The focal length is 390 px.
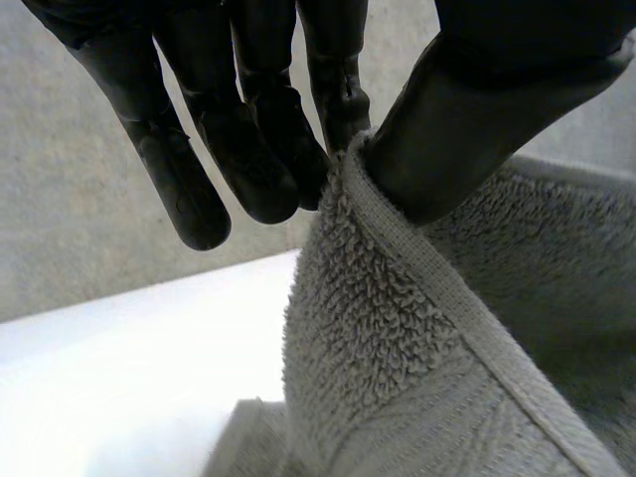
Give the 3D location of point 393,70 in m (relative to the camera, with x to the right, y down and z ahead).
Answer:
(0.141, -0.328, 0.740)

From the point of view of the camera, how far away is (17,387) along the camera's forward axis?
38.4 cm

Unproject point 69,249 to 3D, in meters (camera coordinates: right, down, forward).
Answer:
(-0.367, 0.012, 0.569)

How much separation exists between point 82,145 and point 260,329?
0.375 m

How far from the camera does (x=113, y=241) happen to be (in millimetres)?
592

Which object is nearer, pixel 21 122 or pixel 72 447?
pixel 72 447

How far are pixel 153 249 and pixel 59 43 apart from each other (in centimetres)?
30.9

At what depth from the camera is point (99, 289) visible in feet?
1.952

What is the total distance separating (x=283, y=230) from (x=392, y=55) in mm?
389

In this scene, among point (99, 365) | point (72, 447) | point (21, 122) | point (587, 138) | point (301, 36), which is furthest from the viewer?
point (587, 138)

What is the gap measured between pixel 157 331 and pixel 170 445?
20.7 cm

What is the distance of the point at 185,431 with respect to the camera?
300 millimetres

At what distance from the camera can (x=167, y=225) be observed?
620 millimetres

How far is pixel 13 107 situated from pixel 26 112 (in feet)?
0.047

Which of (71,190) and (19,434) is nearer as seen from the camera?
(19,434)

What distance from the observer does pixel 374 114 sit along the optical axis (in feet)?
2.434

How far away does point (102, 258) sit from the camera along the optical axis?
58.9 cm

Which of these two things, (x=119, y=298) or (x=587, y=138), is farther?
(x=587, y=138)

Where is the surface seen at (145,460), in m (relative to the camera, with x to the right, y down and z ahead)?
(-0.123, 0.156, 0.275)

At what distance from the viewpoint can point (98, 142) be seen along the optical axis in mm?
559

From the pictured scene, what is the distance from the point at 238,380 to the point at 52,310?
15.18 inches

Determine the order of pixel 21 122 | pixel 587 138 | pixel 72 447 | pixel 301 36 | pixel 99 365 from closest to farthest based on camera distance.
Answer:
1. pixel 72 447
2. pixel 99 365
3. pixel 21 122
4. pixel 301 36
5. pixel 587 138

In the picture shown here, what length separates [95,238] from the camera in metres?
0.581
